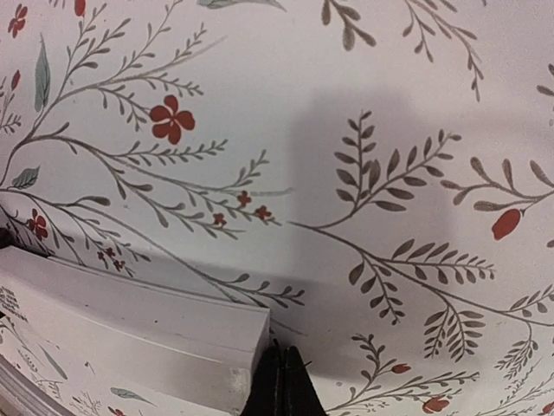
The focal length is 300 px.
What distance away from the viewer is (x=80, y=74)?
79 millimetres

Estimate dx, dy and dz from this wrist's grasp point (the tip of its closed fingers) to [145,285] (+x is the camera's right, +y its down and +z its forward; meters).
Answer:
(-0.049, -0.024, 0.003)

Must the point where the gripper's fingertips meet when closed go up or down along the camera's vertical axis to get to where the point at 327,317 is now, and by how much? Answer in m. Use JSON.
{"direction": "up", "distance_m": 0.018}

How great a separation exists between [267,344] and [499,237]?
0.08 m

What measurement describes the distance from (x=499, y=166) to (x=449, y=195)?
0.02m

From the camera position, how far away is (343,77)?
67 mm

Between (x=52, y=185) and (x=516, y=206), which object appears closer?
(x=516, y=206)

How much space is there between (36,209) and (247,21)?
4.53 inches

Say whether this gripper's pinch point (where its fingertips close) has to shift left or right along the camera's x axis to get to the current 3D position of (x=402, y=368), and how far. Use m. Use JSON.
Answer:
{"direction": "right", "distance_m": 0.043}

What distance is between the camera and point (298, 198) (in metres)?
0.08

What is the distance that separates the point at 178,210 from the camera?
0.09 meters

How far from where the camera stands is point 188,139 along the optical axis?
3.11 inches

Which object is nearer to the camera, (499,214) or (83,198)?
(499,214)

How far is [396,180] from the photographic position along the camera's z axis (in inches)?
2.82

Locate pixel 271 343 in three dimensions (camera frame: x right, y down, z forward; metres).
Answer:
(-0.002, 0.047, 0.093)

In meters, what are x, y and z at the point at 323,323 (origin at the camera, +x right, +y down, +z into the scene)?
(0.014, 0.037, 0.087)

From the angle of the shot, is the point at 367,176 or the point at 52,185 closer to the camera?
the point at 367,176

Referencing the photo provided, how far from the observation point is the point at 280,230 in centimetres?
8.1

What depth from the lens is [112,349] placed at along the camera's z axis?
0.08 metres

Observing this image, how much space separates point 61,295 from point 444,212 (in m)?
0.13

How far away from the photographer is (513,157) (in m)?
0.06

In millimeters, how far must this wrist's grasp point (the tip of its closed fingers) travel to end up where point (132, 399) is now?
104

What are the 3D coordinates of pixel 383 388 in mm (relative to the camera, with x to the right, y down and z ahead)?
(39, 68, 92)
